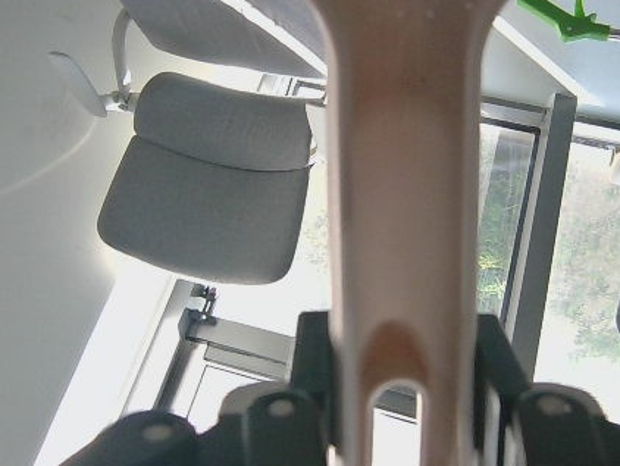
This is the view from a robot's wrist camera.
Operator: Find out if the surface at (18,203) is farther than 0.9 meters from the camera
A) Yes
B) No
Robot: A) Yes
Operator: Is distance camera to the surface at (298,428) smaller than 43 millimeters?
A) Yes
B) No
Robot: B) No
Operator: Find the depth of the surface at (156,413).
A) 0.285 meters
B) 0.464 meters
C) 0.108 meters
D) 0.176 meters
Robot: C) 0.108 meters
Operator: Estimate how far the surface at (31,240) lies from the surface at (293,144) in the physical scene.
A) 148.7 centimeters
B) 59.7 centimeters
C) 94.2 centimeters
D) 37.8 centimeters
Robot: B) 59.7 centimeters
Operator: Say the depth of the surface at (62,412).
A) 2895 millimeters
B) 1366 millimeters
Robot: B) 1366 millimeters
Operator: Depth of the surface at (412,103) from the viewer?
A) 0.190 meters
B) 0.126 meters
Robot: B) 0.126 meters
